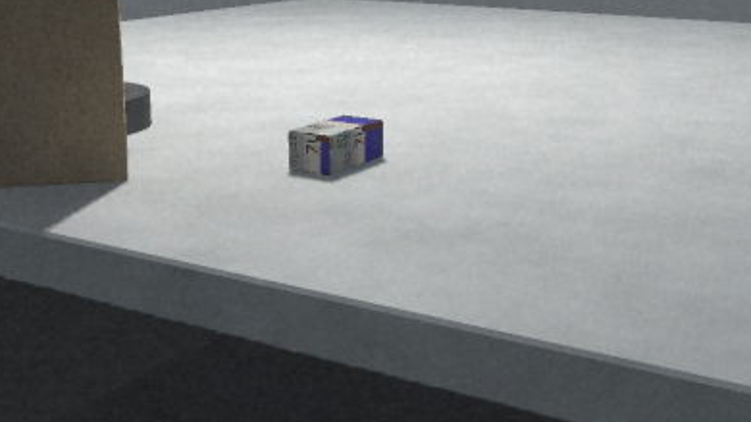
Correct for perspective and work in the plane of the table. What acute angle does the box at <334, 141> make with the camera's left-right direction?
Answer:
57°
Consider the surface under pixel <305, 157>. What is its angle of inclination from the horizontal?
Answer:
90°
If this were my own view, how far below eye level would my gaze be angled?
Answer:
16°
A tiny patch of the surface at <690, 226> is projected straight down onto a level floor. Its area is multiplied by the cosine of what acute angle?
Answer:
0°
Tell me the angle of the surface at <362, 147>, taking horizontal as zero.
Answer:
90°
